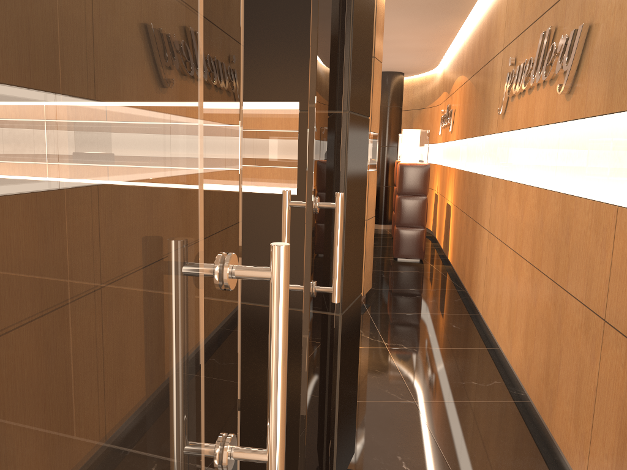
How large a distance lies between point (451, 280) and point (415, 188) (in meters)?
1.68

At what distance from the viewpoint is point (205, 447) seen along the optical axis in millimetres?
621

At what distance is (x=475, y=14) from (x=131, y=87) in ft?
23.3

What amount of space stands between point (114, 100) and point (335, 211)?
1.16 metres

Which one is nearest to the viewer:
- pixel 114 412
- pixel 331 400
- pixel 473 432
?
pixel 114 412

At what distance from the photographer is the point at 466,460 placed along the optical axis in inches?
117

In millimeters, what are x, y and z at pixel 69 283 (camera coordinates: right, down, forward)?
(-149, 29, 332)

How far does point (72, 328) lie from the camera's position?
34 cm

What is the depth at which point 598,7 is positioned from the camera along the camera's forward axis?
106 inches

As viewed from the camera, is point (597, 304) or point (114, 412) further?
point (597, 304)

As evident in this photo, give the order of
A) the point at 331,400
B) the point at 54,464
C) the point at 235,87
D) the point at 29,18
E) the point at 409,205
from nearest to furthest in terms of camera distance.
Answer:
the point at 29,18 < the point at 54,464 < the point at 235,87 < the point at 331,400 < the point at 409,205

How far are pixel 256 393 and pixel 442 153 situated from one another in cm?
797

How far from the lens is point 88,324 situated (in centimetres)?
36

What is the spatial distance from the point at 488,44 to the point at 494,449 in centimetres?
417

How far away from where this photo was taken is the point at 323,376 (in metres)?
2.01

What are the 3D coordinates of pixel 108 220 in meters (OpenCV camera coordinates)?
(-0.14, -0.01, 0.37)

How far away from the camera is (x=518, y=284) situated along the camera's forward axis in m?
3.96

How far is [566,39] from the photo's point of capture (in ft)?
9.89

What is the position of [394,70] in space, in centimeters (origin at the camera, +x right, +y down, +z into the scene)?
(165, -337, 1114)

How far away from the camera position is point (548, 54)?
10.9 ft

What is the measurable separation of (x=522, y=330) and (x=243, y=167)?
2423 mm

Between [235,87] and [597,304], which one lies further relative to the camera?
[597,304]

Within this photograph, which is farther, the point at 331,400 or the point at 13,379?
the point at 331,400
